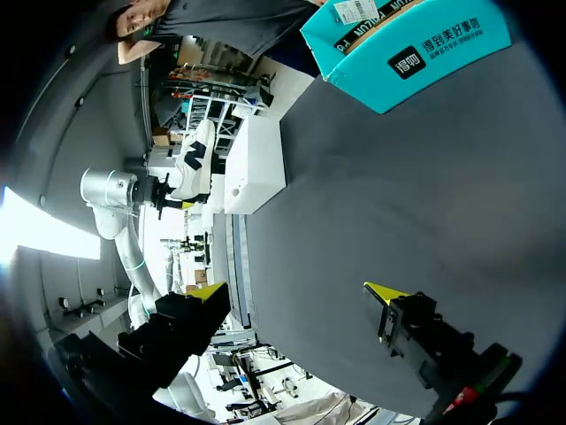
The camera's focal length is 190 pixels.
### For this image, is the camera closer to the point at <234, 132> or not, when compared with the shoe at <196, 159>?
No

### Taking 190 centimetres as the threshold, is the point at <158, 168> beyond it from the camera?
Yes

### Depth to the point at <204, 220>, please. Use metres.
Approx. 2.533 metres

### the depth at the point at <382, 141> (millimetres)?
Approx. 319 millimetres

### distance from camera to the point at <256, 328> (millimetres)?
Approx. 921 millimetres

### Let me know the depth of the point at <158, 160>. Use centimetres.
Approx. 389.4 centimetres

